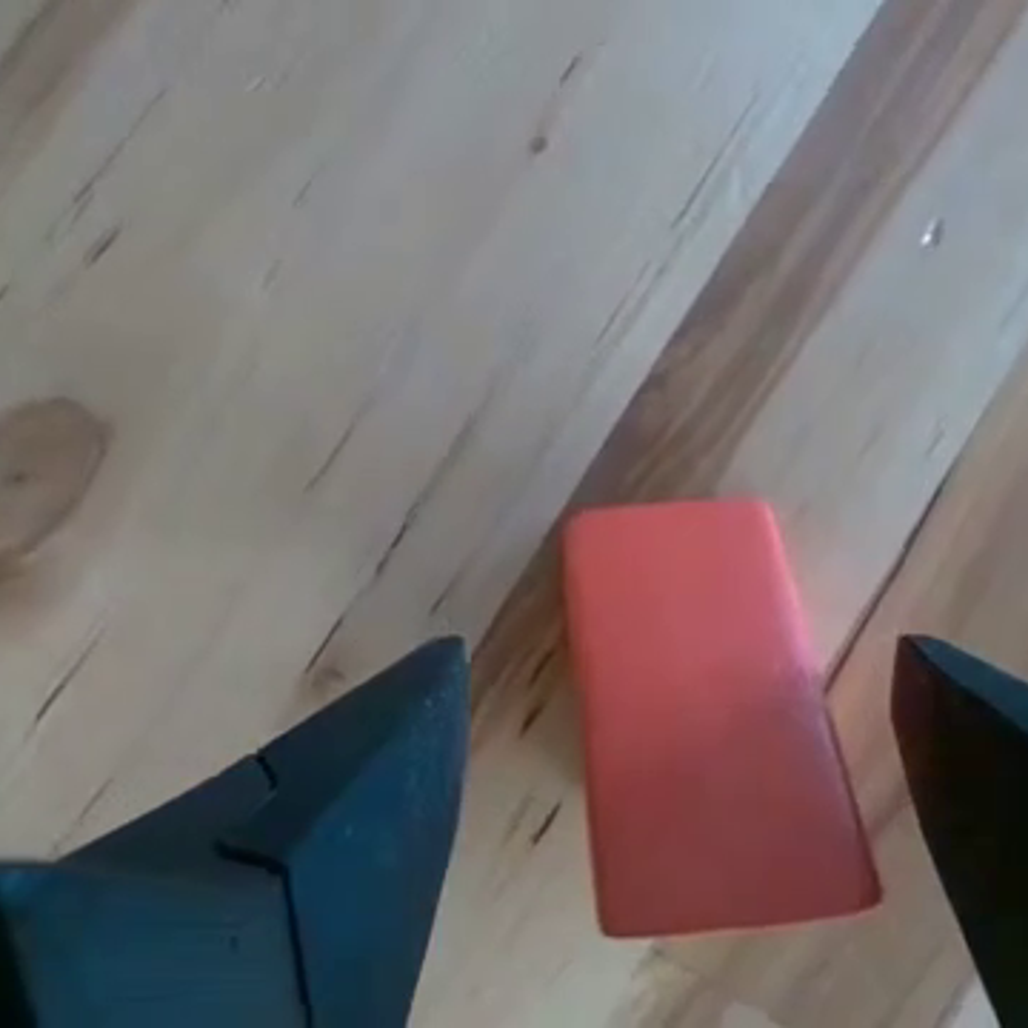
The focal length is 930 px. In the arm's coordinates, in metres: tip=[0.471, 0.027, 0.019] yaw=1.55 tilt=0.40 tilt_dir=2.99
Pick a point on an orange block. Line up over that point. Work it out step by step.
Orange block: pixel (721, 812)
Where the gripper would land: (693, 672)
Gap right in the picture ≈ 0.001 m
Gap up in the picture ≈ -0.014 m
Picture right, in the arm's axes = (cos(yaw), sin(yaw)) = (cos(1.55), sin(1.55)) = (0.021, 1.000)
Picture up, in the arm's axes = (-sin(yaw), cos(yaw)) = (-1.000, 0.021)
Move = gap right * picture right + gap up * picture up = 0.001 * (0.021, 1.000) + (-0.014) * (-1.000, 0.021) = (0.014, 0.001) m
Target = tip + move = (0.471, 0.027) + (0.014, 0.001) = (0.485, 0.028) m
Length of the move = sqrt(0.014^2 + 0.001^2) = 0.014 m
Lined up before moving (within 0.02 m)? 0.014 < 0.02, so yes
